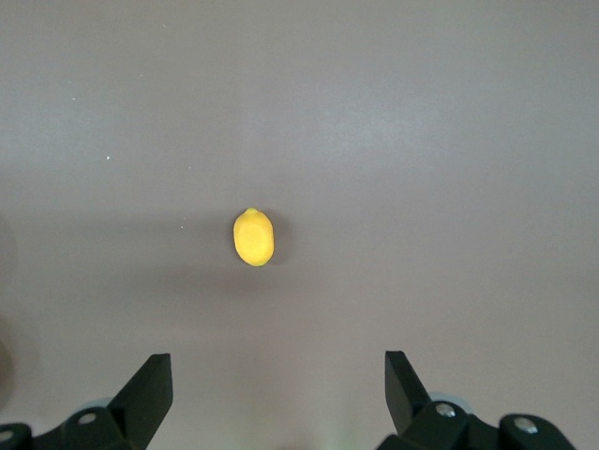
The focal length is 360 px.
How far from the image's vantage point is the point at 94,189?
593 millimetres

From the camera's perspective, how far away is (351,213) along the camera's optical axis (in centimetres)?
59.2

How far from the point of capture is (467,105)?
0.562 m

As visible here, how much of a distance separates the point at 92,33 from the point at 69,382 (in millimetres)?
592

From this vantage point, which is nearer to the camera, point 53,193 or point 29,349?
point 53,193

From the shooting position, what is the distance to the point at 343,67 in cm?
55.7

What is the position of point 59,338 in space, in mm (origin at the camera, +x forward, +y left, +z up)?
(635, 422, -201)

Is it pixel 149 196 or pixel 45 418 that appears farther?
pixel 45 418

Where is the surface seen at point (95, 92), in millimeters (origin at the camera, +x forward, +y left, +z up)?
(569, 321, 209)

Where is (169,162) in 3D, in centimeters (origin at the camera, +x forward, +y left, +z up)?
(58.5, 21.0, 10.0)

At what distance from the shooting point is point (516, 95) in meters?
0.558

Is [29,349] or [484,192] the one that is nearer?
[484,192]

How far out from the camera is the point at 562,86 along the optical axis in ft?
1.818

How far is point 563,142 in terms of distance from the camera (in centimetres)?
56.8

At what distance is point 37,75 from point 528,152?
78.3cm

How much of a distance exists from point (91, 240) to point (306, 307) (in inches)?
14.93

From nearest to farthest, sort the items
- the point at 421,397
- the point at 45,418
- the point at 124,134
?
the point at 421,397 < the point at 124,134 < the point at 45,418

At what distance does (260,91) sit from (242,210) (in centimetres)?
18.9

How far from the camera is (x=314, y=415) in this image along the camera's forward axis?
0.650 meters

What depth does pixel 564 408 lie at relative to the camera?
63.9 centimetres

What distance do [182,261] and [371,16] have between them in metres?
0.489

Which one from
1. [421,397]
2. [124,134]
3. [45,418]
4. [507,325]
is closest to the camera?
[421,397]

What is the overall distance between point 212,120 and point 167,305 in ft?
1.047
